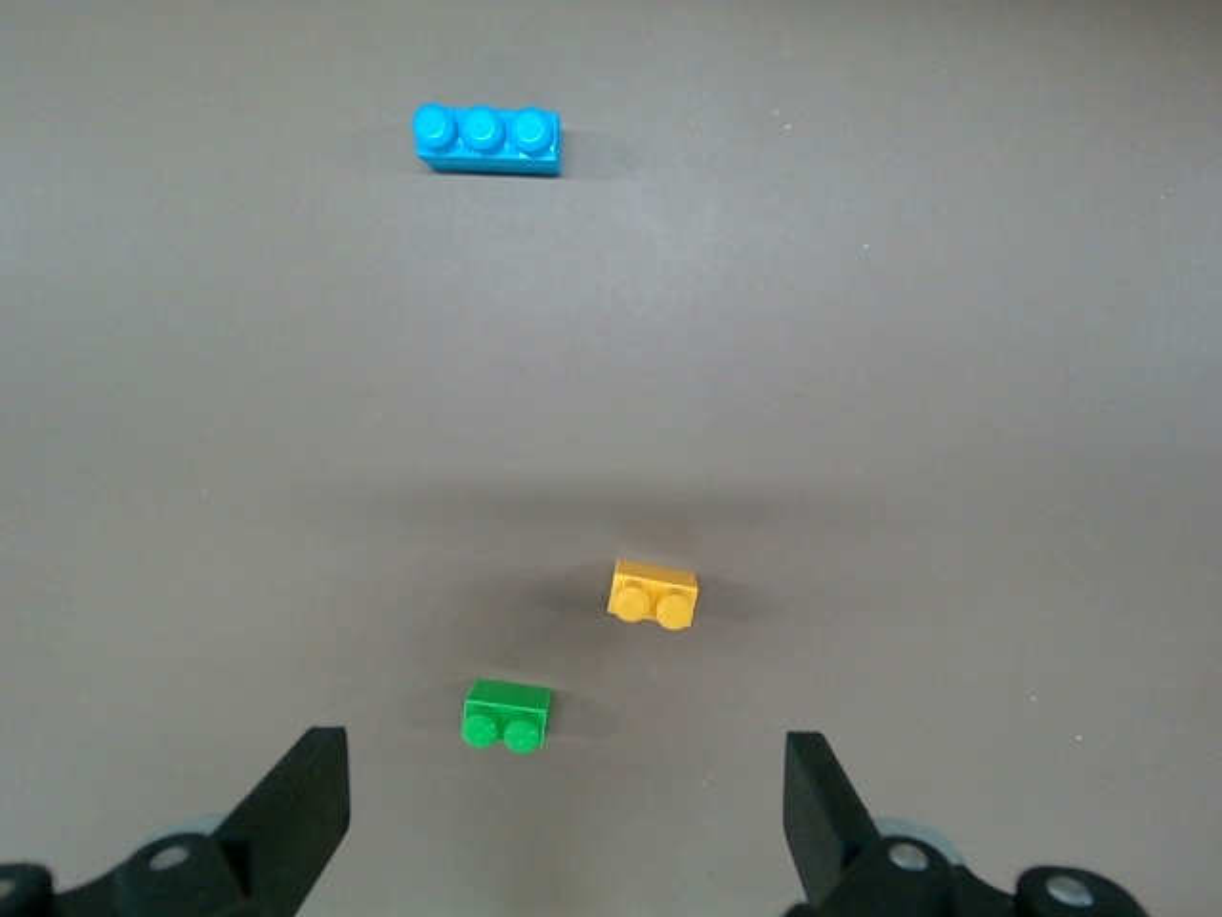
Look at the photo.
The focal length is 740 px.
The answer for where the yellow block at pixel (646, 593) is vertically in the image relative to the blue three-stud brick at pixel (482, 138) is down.
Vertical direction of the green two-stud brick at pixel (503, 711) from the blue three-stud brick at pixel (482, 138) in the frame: down
